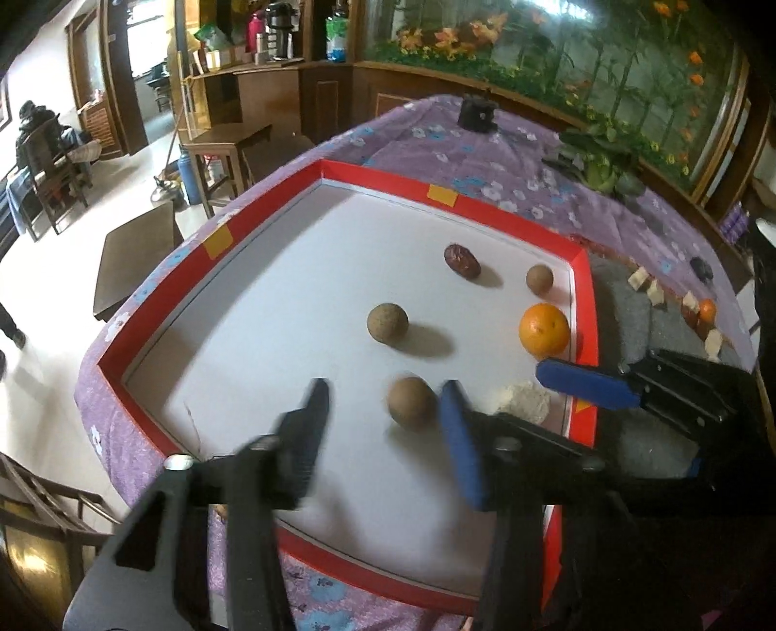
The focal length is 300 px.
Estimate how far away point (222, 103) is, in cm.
135.4
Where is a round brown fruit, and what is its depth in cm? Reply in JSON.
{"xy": [411, 399], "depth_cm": 12.8}
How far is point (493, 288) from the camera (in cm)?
20.3
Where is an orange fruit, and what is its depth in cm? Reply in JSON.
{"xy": [545, 334], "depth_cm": 15.3}
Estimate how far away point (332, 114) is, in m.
1.22
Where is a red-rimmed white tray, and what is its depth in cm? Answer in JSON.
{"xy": [265, 309], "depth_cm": 17.8}
